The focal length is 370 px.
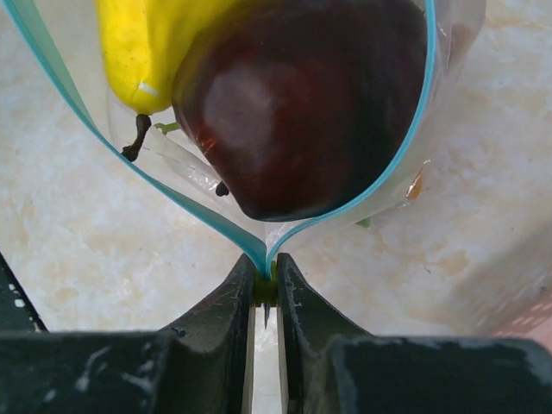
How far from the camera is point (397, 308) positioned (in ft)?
0.873

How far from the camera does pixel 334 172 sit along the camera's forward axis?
0.108 metres

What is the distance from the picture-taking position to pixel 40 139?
1.244 feet

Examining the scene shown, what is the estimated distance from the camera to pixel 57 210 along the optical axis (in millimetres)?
353

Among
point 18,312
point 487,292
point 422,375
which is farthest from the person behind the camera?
point 18,312

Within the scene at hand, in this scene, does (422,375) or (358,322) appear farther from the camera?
(358,322)

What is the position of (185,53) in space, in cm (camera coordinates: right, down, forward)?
(-2.9, -4.9, 11.8)

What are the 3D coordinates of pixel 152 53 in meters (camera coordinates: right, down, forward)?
(-0.037, -0.046, 0.112)

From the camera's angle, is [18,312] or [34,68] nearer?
[18,312]

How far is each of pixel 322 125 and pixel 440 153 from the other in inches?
8.57

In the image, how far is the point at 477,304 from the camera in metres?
0.255

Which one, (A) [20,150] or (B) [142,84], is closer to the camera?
(B) [142,84]

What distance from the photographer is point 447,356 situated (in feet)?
0.106

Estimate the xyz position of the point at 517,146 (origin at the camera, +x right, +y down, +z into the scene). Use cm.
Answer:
(18.1, -4.5, 27.6)

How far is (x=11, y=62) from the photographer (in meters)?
0.417

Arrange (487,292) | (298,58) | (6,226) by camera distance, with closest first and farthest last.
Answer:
(298,58) < (487,292) < (6,226)

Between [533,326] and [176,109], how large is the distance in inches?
7.87

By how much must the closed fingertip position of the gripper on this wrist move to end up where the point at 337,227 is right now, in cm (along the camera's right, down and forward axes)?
(5.1, -0.6, 14.1)

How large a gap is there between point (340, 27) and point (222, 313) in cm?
8.5

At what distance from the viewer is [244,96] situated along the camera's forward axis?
10.0 centimetres

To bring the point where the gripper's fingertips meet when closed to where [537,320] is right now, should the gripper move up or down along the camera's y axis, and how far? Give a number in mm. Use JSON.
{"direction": "down", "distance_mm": 39}

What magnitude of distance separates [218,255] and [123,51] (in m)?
0.212

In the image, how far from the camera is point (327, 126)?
104mm

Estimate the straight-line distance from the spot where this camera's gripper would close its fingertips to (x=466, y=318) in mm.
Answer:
180

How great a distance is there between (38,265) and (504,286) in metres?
0.387

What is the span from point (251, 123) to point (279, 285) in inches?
2.00

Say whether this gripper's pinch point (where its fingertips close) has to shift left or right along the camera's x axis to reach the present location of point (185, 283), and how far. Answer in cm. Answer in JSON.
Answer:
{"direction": "left", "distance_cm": 7.2}
